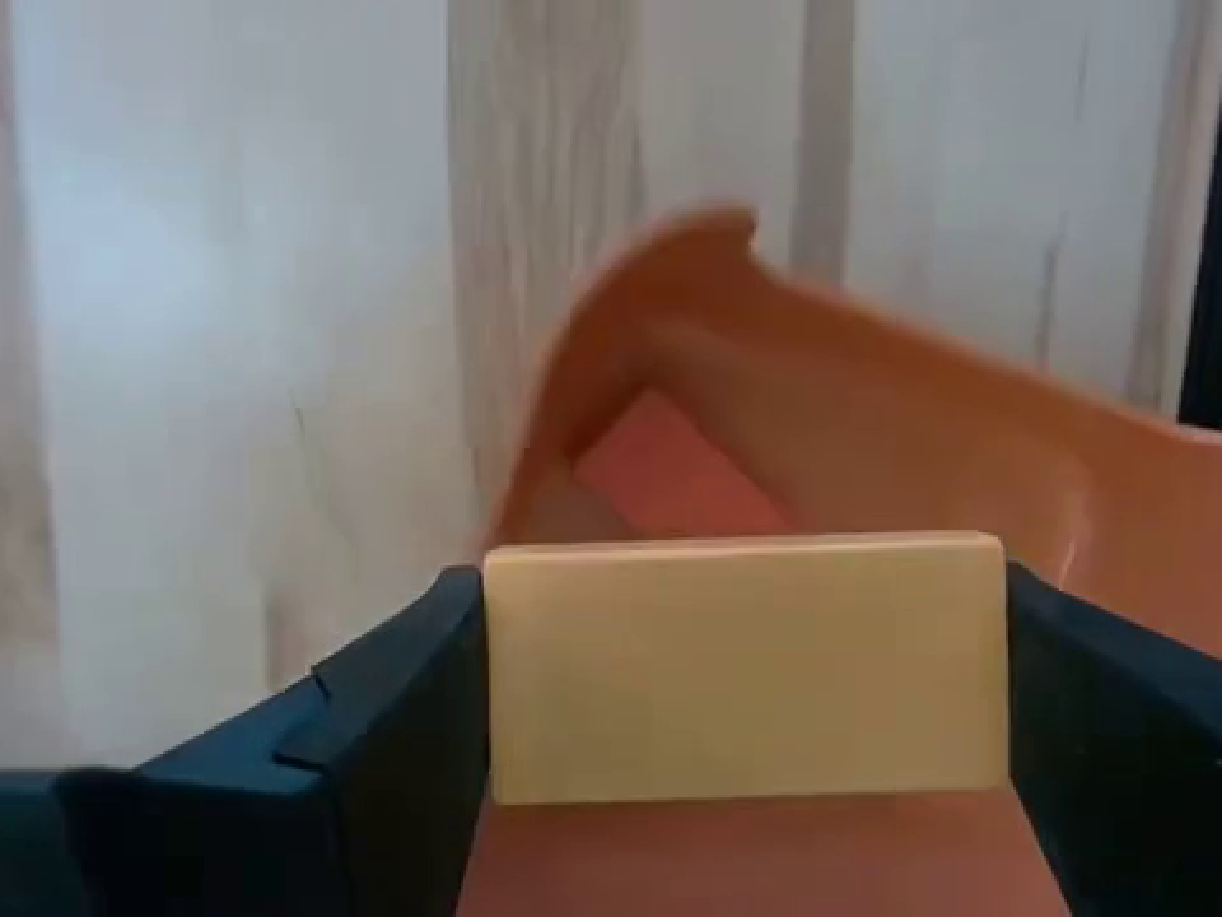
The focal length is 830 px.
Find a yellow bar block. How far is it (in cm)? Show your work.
Pixel: (744, 666)
Endpoints: (490, 677), (1006, 659)
Size in the image = sqrt((1006 - 490)^2 + (677 - 659)^2) = 516 px
Physical size ≈ 5.9 cm
Depth = focal length * physical size / size in the image = 830 * 5.9 / 516 = 9.5 cm
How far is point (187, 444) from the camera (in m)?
0.186
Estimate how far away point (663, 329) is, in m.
0.210
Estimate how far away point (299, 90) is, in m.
0.181
